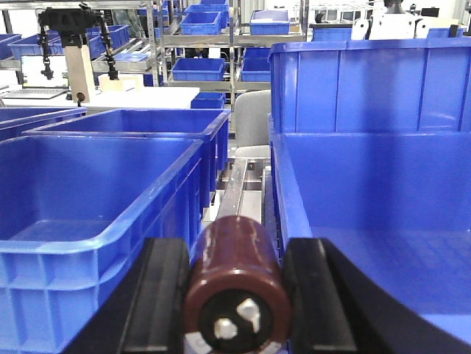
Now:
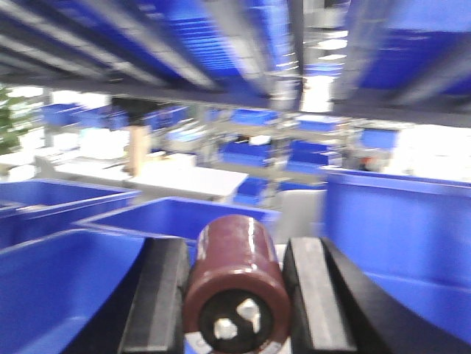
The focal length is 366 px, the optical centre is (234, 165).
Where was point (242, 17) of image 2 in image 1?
out of view
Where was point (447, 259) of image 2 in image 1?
[386, 111]
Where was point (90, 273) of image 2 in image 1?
[51, 177]
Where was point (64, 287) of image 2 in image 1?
[26, 193]
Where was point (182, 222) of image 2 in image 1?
[140, 131]
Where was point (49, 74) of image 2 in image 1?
out of view
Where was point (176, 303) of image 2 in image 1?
on the gripper
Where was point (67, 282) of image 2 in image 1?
[28, 187]
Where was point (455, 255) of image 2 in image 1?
[393, 106]
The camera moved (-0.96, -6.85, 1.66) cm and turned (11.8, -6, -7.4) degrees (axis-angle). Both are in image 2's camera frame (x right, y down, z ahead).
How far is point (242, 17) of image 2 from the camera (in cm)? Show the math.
Match in image 1: out of view, so can't triangulate
Estimated depth ≈ 50.3 cm
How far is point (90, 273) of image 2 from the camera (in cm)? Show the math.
Match in image 1: (51, 177)
Lens distortion: small
Corrected for the turn = (51, 177) rotated by (-11.8, 6, 7.4) degrees = (89, 231)
Disparity in y = 231 − 273 = -42 px
Pixels from centre = 231 − 165 = 66 px
Depth = (focal length × move down − pixels from centre × move ahead) / disparity = (366 × (-6.85) − 66 × 1.66) / (-42) = (-2507.1 − 109.56) / (-42) = -2616.66 / (-42) = 62.3 cm
